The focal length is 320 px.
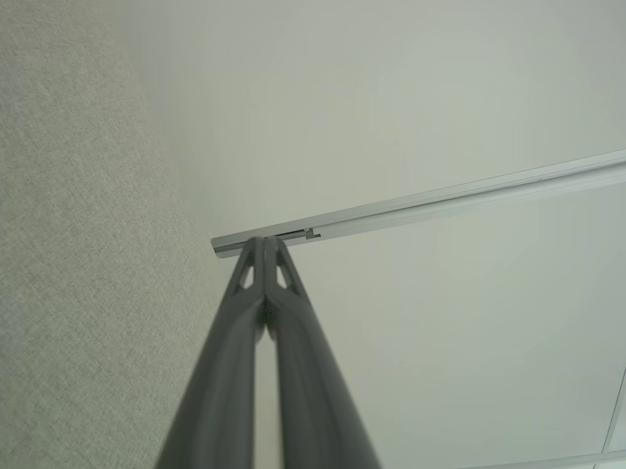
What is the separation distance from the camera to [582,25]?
23.59 inches

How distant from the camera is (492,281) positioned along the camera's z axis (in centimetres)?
86.7

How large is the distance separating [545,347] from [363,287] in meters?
0.57

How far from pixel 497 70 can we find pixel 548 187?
29.4cm

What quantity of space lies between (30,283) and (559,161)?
903 mm

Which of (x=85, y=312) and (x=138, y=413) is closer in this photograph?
(x=85, y=312)

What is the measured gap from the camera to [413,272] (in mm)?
848

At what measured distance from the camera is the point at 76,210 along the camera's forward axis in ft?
0.65

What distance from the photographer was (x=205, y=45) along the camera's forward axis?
579 mm

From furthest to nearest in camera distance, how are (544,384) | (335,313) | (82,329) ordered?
1. (544,384)
2. (335,313)
3. (82,329)

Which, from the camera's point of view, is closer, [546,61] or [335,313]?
[546,61]

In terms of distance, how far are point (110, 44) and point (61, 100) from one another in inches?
5.21

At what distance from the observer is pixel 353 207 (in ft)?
2.48

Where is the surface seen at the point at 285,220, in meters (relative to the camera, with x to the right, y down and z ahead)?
(-0.066, -0.035, 0.762)

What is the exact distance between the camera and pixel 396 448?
119.2 cm

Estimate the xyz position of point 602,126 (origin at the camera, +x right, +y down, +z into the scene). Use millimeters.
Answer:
(589, -222, 691)

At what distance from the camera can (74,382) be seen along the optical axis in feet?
0.56
